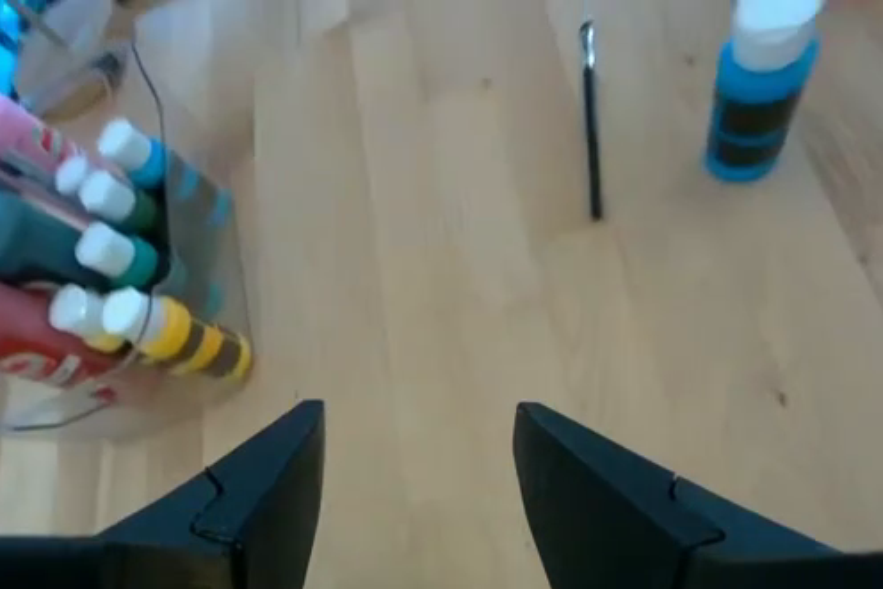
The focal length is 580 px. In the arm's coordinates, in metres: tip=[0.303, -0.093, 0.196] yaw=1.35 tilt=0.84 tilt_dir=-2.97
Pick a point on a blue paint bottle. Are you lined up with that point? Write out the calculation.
Blue paint bottle: pixel (769, 54)
Going straight down, the gripper lands at: (551, 520)
Offset right in the image ~ 0.115 m
Offset up in the image ~ 0.162 m
Image right, in the arm's axes = (cos(yaw), sin(yaw)) = (cos(1.35), sin(1.35)) = (0.219, 0.976)
Image up, in the arm's axes = (-sin(yaw), cos(yaw)) = (-0.976, 0.219)
Move = offset right * image right + offset up * image up = 0.115 * (0.219, 0.976) + 0.162 * (-0.976, 0.219) = (-0.133, 0.148) m
Goal = tip + move = (0.303, -0.093) + (-0.133, 0.148) = (0.170, 0.055) m
Length of the move = sqrt((-0.133)**2 + 0.148**2) = 0.199 m
Lined up (within 0.02 m)? 0.199 >= 0.02, so no
